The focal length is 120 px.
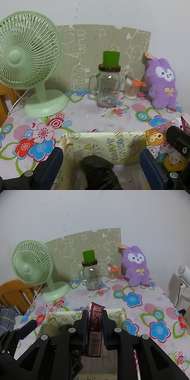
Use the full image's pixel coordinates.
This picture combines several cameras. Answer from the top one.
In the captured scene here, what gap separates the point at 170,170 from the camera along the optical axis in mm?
89

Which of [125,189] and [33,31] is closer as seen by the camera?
[125,189]

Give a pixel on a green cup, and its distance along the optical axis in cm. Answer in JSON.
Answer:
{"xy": [110, 59], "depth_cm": 36.8}

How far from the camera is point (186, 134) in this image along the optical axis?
0.269ft

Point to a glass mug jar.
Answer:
(109, 88)

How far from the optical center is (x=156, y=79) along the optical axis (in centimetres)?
43.5

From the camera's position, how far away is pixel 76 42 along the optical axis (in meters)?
0.46

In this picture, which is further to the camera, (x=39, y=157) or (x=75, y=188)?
(x=39, y=157)

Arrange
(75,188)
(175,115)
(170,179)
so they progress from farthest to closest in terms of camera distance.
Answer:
1. (175,115)
2. (75,188)
3. (170,179)

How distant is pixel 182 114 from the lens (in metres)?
0.41

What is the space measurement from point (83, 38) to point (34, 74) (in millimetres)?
260

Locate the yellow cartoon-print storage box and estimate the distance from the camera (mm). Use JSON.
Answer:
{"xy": [118, 146], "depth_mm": 190}

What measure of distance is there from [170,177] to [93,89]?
490mm

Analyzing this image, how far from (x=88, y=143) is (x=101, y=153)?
1.36 inches

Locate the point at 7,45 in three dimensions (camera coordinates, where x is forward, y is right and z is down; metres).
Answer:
(0.228, -0.211, -0.131)

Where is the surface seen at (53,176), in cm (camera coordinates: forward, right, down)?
(7.8, -3.4, 6.2)

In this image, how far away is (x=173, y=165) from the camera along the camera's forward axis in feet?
0.29

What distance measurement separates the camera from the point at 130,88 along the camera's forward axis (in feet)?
1.56

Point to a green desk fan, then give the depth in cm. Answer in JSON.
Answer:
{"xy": [25, 60], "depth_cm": 25.4}

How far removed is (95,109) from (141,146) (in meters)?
0.25

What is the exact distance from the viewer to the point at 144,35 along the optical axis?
17.81 inches
